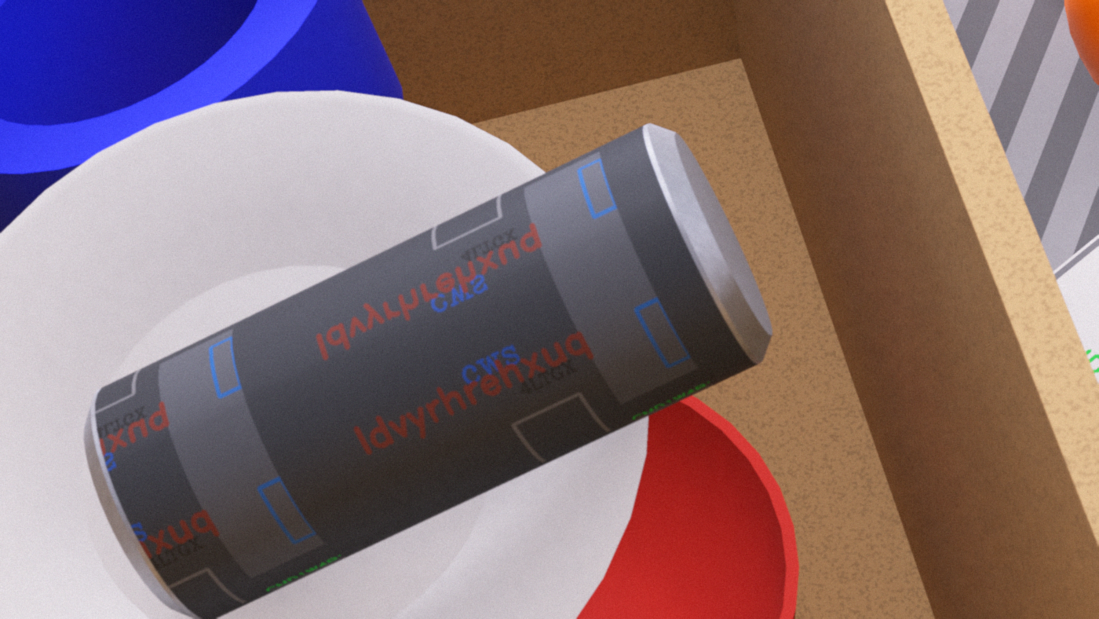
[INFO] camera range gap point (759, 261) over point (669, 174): 0.264 m
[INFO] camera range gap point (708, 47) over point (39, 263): 0.220 m
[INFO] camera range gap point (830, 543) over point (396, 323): 0.198 m
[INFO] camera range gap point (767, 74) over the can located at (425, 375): 0.254 m
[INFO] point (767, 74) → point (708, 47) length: 0.052 m
